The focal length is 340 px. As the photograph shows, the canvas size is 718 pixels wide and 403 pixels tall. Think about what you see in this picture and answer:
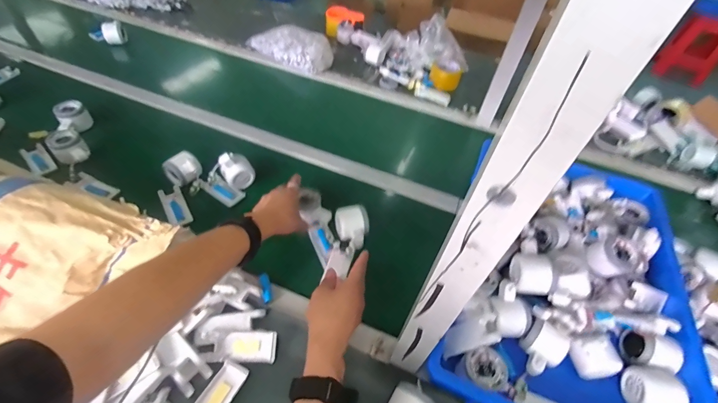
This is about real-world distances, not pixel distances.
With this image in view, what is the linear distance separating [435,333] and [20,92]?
4.399ft

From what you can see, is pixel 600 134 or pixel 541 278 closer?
pixel 541 278

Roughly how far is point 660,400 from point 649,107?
95.3 centimetres

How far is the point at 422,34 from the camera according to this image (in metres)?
1.161

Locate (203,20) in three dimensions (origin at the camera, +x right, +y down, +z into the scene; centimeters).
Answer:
(-67.3, -78.9, 145.8)

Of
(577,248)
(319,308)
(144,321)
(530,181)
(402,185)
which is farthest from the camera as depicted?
(402,185)

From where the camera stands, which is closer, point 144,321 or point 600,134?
point 144,321

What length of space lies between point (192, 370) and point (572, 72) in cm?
54.8

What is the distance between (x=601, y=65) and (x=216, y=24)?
1.665 metres

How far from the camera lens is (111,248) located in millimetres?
485

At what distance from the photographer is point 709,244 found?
0.795 m

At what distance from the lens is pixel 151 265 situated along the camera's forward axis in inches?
13.80

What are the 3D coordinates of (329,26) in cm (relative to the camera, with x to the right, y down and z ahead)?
(-11.8, -68.7, 132.0)

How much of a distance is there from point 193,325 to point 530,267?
1.709ft

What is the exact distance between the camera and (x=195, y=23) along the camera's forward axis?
4.775 ft

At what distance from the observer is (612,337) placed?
55.8 centimetres

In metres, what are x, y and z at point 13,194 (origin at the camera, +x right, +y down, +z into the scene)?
(-0.493, -0.010, 0.479)

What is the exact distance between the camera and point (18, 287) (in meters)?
0.464

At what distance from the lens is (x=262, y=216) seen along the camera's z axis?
1.670ft

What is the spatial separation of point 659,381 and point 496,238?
446 millimetres

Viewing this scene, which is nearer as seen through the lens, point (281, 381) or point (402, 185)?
point (281, 381)

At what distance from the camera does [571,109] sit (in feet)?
0.531

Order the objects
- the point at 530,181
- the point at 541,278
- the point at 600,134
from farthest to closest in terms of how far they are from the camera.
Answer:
the point at 600,134
the point at 541,278
the point at 530,181
